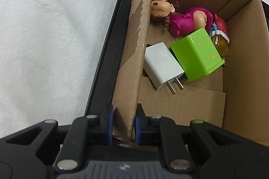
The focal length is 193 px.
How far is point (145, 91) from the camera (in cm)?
21.0
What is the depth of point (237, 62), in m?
0.218
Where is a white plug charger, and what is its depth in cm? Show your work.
Pixel: (162, 68)
Endpoints: (149, 78), (176, 60)
Size in pixels = √((176 - 149)² + (78 - 60)²) = 32 px
True size ≈ 3.6 cm
Distance from the camera = focal length · true size / size in pixels = 193 · 3.6 / 32 = 21.7 cm
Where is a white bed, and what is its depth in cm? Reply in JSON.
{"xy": [10, 6], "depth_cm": 22.3}
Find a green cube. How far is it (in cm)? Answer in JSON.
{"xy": [198, 53], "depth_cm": 19.1}
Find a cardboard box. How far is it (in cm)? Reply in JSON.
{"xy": [248, 71], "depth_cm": 19.5}
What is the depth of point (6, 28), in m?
0.211
